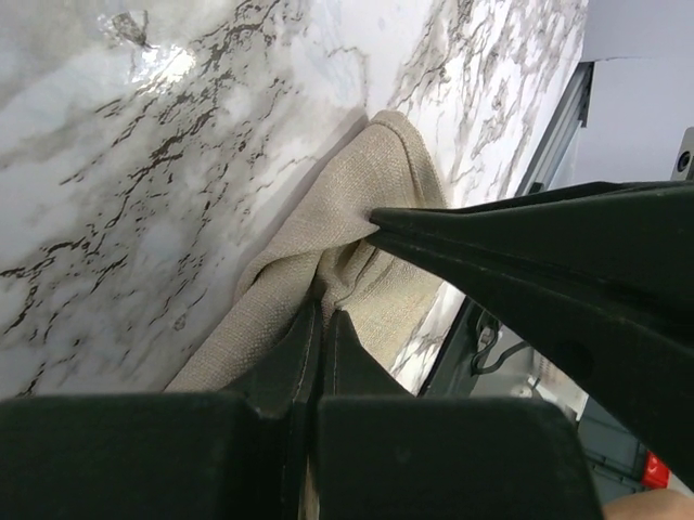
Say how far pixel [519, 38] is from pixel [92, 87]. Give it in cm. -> Around 29.9 cm, point to point.
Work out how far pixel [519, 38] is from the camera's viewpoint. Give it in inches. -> I'd say 11.6 in.
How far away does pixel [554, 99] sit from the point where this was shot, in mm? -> About 437 mm from the camera.
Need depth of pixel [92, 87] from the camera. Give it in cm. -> Its depth is about 8.3 cm.
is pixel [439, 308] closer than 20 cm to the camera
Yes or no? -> no
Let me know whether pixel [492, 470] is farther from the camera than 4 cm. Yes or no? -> no
